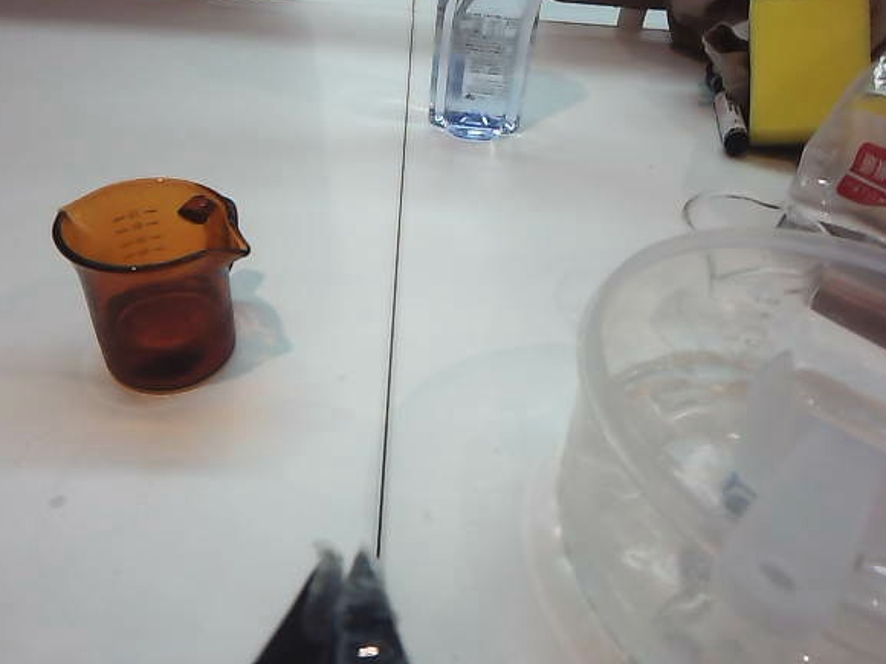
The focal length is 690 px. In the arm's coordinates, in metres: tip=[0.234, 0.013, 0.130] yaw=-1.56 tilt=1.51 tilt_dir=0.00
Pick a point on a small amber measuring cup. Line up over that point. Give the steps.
Small amber measuring cup: at (151, 244)
Spot straight below the gripper: below the image
Gap right in the image ≈ -0.094 m
Gap up in the image ≈ 0.179 m
Image right, in the arm's axes = (cos(yaw), sin(yaw)) = (cos(-1.56), sin(-1.56)) = (0.011, -1.000)
Image up, in the arm's axes = (-sin(yaw), cos(yaw)) = (1.000, 0.011)
Move = gap right · image right + gap up · image up = -0.094 · (0.011, -1.000) + 0.179 · (1.000, 0.011) = (0.178, 0.096) m
New position = tip + move = (0.234, 0.013) + (0.178, 0.096) = (0.412, 0.109) m
Distance to move = √(0.178² + 0.096²) = 0.202 m
Lined up before moving (within 0.02 m)? 0.202 ≥ 0.02, so no
